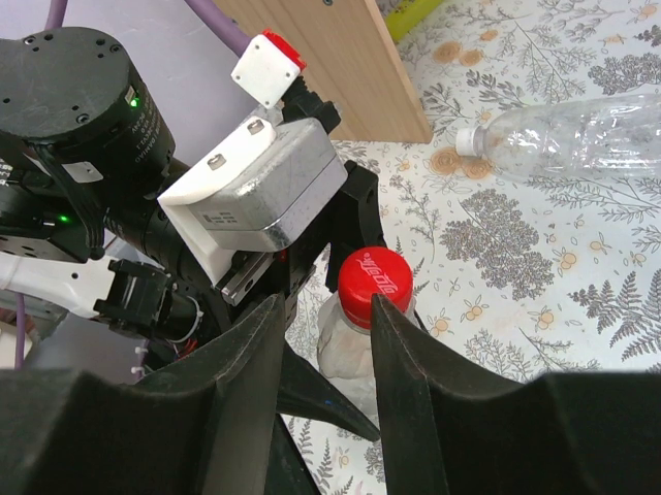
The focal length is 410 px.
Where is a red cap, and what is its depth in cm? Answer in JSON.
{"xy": [375, 270], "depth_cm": 15.8}
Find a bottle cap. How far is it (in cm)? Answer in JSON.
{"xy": [465, 141], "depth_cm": 42.9}
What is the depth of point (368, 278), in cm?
15.6
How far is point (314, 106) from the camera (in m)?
0.143
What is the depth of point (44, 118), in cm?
14.3
